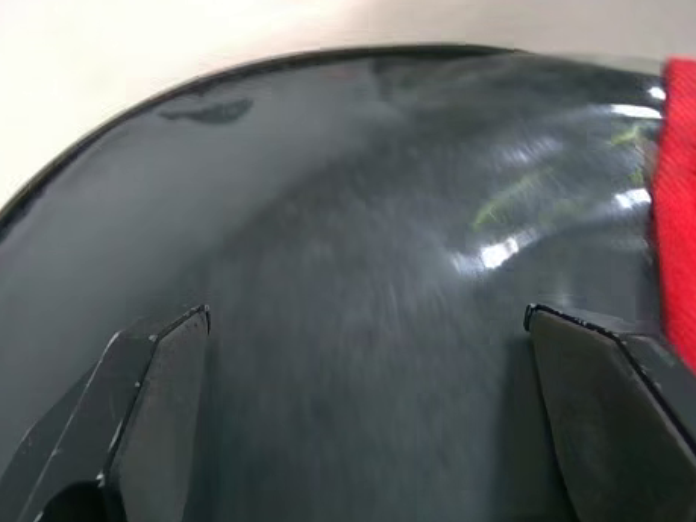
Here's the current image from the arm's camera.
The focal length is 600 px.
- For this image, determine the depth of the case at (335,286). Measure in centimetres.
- 12.0 centimetres
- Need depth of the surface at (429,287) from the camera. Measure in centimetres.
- 11.9 centimetres
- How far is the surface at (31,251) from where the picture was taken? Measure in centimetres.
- 14.7 centimetres
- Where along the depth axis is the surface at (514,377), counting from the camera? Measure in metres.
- 0.106 metres
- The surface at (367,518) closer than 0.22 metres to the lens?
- yes
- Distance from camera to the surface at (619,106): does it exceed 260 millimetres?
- no
